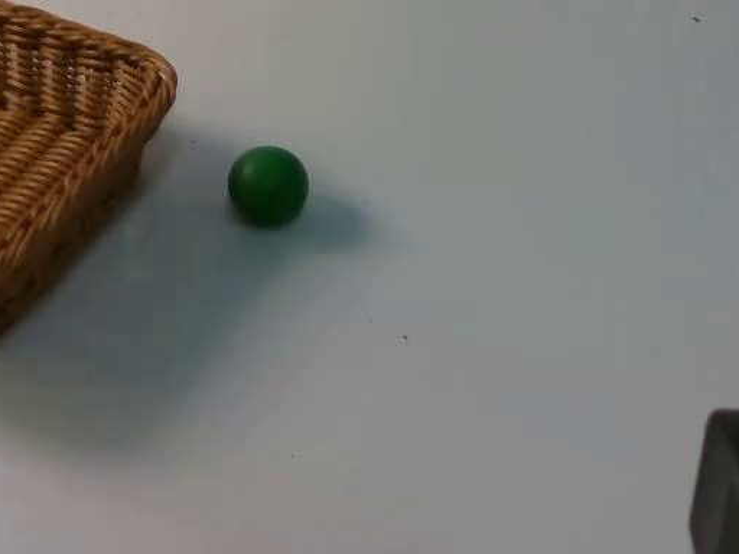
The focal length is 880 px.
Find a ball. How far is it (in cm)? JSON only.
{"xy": [269, 183], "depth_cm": 48.0}
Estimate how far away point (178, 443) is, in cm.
41.3
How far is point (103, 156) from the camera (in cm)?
44.7
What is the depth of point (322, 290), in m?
0.48
